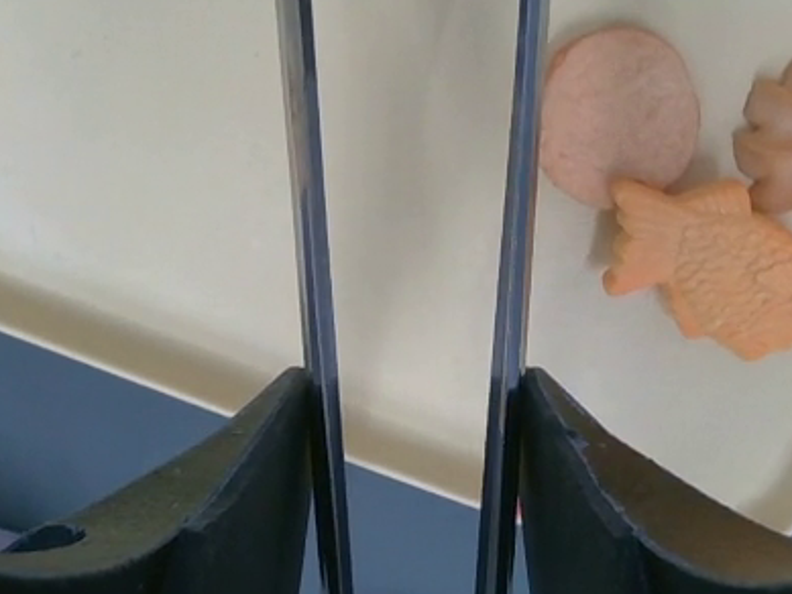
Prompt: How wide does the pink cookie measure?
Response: roughly 3.9 centimetres

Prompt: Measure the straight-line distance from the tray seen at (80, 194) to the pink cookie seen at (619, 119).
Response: roughly 13.9 centimetres

